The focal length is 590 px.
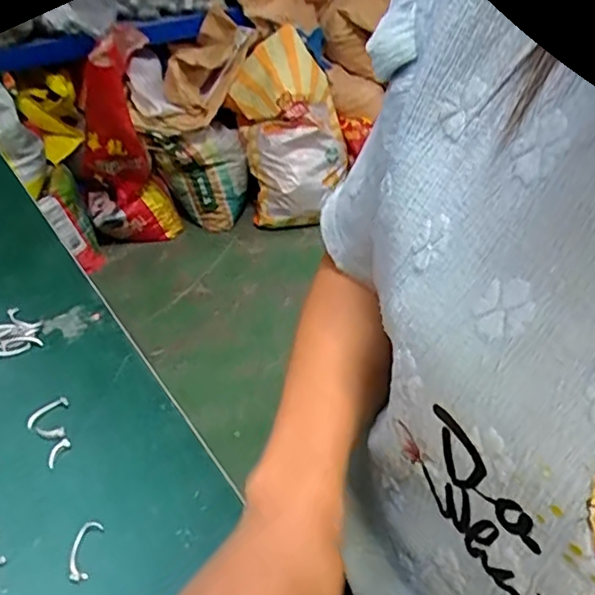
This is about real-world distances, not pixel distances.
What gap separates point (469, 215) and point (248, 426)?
1.13 m

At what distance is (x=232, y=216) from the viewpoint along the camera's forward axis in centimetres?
196.7

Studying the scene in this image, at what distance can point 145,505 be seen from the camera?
0.35 meters

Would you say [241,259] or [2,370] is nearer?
[2,370]

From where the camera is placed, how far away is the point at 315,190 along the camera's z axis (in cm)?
188.0

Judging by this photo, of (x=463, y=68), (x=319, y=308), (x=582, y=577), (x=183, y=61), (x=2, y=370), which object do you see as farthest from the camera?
(x=183, y=61)

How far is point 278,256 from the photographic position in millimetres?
1803

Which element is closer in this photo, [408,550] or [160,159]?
[408,550]

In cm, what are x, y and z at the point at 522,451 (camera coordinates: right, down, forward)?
(8.1, 5.5, 21.2)

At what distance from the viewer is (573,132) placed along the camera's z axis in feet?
0.67

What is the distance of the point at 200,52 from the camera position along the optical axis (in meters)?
1.81

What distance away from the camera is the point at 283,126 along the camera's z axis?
1.81m

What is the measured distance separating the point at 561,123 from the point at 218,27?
1885 millimetres

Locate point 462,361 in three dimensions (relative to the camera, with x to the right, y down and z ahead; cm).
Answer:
(6.3, 2.5, 22.7)

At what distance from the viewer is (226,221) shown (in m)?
1.96

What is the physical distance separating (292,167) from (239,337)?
0.60m

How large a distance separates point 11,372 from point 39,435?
76 mm

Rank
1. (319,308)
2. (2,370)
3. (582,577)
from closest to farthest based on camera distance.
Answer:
1. (582,577)
2. (319,308)
3. (2,370)

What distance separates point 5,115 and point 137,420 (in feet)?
4.13

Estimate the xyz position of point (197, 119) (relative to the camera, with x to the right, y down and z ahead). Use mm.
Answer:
(-302, -534, 1775)

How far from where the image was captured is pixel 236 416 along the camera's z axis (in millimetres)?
1313

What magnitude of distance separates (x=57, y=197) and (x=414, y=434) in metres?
1.67

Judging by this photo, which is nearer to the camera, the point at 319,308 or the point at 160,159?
the point at 319,308
